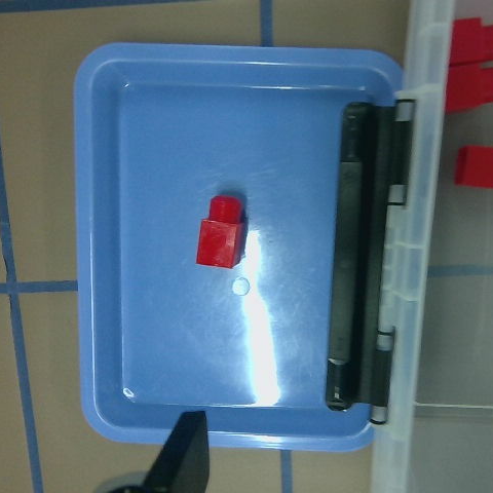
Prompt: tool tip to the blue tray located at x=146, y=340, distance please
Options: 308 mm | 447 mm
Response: 308 mm

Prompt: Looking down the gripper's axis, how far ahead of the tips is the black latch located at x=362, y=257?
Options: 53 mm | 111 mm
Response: 111 mm

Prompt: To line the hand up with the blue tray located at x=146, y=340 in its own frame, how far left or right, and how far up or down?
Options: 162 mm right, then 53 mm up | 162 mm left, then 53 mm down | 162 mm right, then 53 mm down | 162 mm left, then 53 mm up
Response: 162 mm left, then 53 mm down

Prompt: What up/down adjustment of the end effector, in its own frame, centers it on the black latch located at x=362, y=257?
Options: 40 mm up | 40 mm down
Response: 40 mm up

